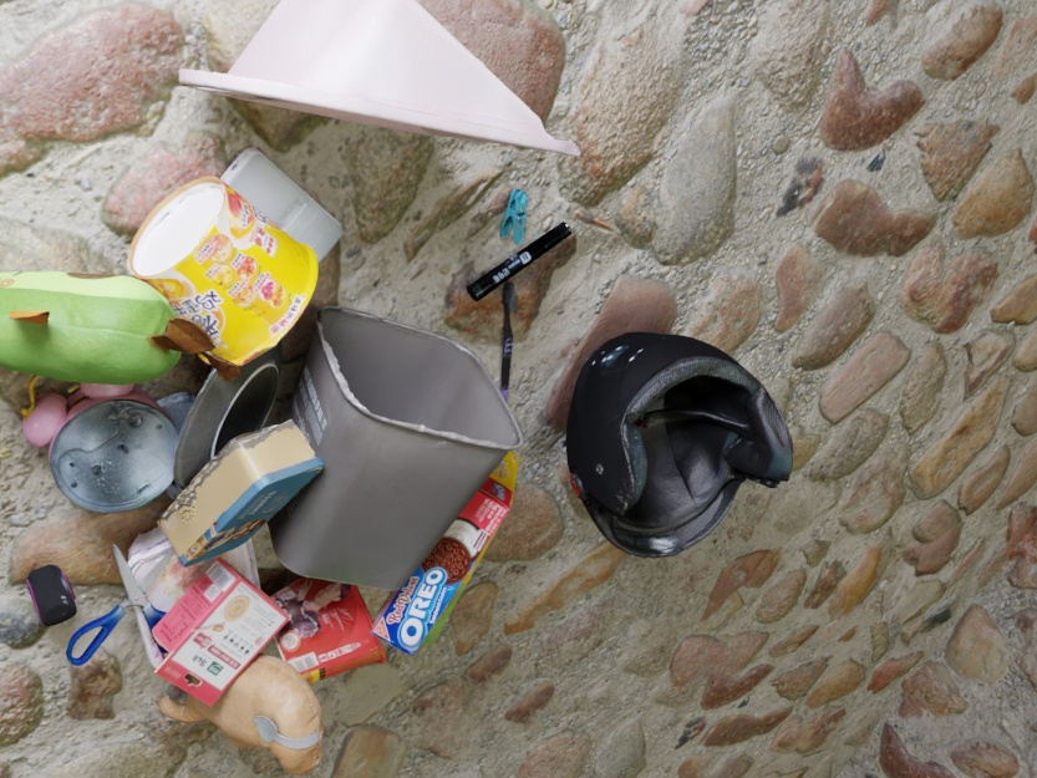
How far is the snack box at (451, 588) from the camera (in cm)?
132.3
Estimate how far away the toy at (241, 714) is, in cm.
127.6
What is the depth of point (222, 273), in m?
0.92
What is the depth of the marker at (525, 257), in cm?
122.9
